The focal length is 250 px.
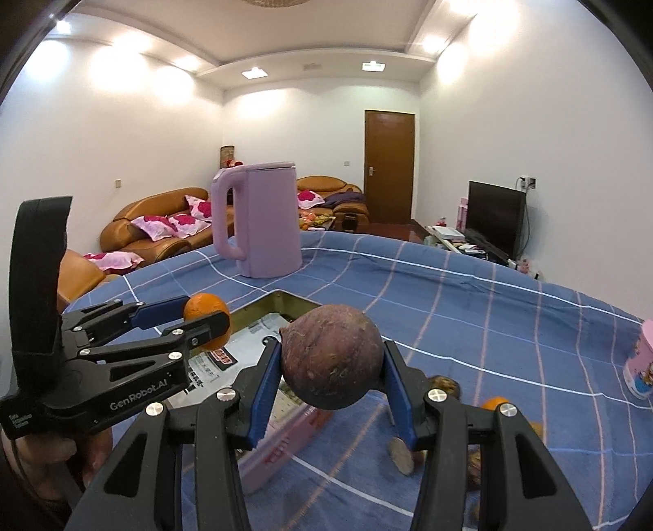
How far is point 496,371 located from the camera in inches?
9.11

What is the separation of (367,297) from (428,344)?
137 millimetres

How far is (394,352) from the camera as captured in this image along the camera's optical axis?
4.01 inches

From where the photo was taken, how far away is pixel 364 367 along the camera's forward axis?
0.094 metres

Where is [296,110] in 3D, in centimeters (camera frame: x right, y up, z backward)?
(-56.4, 295.7, -359.7)

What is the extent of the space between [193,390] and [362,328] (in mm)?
208

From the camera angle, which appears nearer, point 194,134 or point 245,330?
point 245,330

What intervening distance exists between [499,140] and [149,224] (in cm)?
312.3

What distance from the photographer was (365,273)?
17.81 inches

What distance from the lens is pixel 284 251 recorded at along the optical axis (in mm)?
471

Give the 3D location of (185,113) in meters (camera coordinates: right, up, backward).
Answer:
(-2.157, 2.506, -2.667)

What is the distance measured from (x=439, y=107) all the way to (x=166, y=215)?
3721mm

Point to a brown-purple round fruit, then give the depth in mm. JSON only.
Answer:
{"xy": [333, 363], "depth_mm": 92}

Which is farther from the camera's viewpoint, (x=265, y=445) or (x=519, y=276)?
(x=519, y=276)

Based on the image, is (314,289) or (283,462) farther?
(314,289)

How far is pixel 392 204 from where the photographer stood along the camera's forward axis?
4.180m

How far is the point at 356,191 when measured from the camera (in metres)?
3.632

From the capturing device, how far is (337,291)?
413 mm
